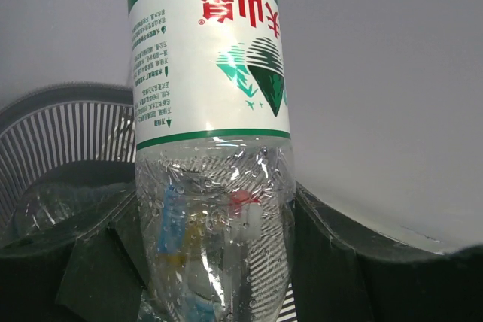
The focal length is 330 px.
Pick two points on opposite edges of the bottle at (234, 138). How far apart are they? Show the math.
Real span ≈ 5.2 cm
Endpoints: (137, 144), (289, 136)
Span in the image = √((289 − 137)² + (144 − 136)²) = 152 px
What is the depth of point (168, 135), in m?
0.10
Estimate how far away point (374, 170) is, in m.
0.60
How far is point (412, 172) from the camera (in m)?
0.58
